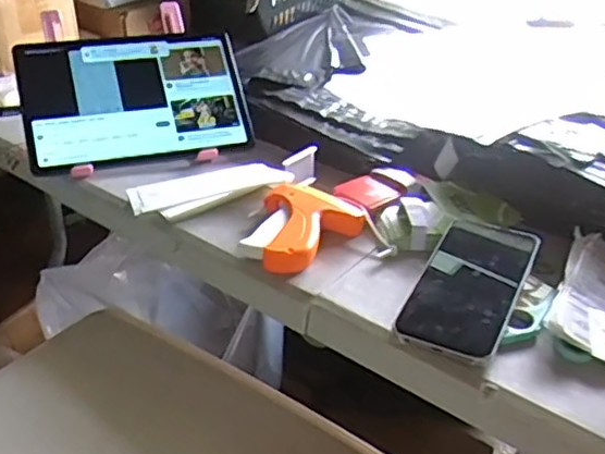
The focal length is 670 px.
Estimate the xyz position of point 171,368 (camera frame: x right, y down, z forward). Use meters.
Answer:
(-0.115, 0.124, 0.575)

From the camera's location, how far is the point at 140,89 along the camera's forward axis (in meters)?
0.746

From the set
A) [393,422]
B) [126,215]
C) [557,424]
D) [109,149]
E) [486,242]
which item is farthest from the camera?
[393,422]

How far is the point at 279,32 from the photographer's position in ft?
3.311

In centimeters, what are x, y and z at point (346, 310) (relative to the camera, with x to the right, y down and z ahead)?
(3.5, 6.7, 53.7)

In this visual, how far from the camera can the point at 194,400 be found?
1.799ft

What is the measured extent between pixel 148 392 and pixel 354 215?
0.243 meters

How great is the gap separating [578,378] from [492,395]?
0.066 metres

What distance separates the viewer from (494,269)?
56.9 cm

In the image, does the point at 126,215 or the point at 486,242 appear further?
the point at 126,215

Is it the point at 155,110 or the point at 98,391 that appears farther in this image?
the point at 155,110

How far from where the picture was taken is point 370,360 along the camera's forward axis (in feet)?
1.726

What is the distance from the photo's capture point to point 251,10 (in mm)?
923

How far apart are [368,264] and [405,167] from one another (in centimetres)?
14.5

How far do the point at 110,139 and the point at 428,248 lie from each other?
360 millimetres

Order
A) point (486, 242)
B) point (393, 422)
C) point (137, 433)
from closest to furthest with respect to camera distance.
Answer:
point (137, 433) < point (486, 242) < point (393, 422)

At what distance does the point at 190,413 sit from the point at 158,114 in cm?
34.9

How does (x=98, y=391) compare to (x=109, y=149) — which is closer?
(x=98, y=391)

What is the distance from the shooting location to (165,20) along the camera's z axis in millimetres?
793

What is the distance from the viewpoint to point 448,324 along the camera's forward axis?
50.6 cm

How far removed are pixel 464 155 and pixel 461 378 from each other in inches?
10.49

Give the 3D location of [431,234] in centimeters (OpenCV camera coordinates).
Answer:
(11.6, 0.7, 61.0)

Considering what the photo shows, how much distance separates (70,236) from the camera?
3.789ft
